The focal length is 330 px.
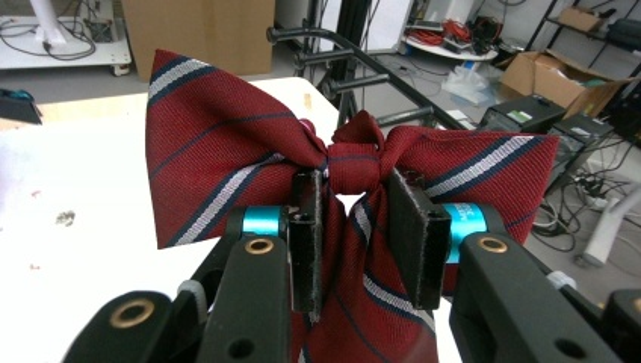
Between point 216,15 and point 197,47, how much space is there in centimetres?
19.7

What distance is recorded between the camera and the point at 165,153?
0.10 meters

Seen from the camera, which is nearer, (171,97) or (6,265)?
(171,97)

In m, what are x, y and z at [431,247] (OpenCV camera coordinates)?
(0.024, 0.015, 0.073)

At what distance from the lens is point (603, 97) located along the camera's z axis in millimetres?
2018

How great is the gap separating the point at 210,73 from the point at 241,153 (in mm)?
24

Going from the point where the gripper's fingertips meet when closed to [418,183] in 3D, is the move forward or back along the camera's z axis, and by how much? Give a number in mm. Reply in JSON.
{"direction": "back", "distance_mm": 22}

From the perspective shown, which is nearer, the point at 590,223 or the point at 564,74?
the point at 590,223

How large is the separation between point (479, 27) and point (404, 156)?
3.15 metres

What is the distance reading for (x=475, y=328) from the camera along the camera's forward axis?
2.69 inches

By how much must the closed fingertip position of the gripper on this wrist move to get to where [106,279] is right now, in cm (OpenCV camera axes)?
(-19.6, 8.0, 17.3)

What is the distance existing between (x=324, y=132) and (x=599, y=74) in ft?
7.72

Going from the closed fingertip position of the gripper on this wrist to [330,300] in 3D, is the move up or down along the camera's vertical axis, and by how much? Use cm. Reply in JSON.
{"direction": "down", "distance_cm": 3.3}

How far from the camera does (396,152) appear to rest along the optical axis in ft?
0.32

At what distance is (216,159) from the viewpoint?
0.10 m

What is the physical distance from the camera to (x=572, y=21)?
2250 millimetres

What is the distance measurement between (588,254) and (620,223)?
12.13 inches

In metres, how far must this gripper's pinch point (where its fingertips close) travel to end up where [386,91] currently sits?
2.16

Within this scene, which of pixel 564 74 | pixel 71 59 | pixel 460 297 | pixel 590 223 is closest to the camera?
pixel 460 297

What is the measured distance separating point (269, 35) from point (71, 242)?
0.864 ft

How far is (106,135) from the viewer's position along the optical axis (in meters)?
0.42

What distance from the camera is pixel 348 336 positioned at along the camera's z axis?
108mm

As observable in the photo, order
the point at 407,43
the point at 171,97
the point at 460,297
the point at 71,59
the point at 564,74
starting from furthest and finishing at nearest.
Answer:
the point at 407,43, the point at 564,74, the point at 71,59, the point at 171,97, the point at 460,297

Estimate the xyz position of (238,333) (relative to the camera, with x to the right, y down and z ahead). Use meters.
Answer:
(-0.012, 0.022, 0.046)

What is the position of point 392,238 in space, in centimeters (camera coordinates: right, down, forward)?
(2.0, 1.6, 9.3)

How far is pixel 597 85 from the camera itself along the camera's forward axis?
6.111ft

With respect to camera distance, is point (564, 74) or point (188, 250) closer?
point (188, 250)
